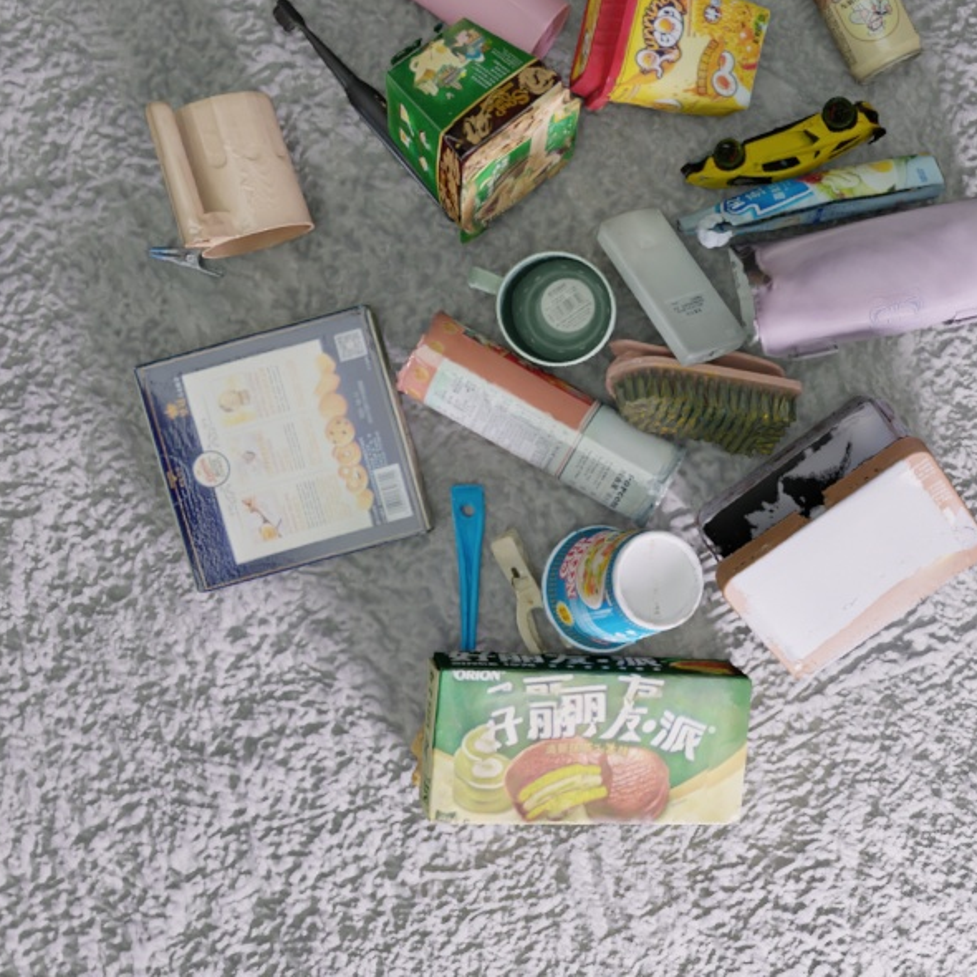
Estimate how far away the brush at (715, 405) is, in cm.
113.8
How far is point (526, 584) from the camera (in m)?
1.16
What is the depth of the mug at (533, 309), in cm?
112.2
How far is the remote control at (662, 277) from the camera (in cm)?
113.4
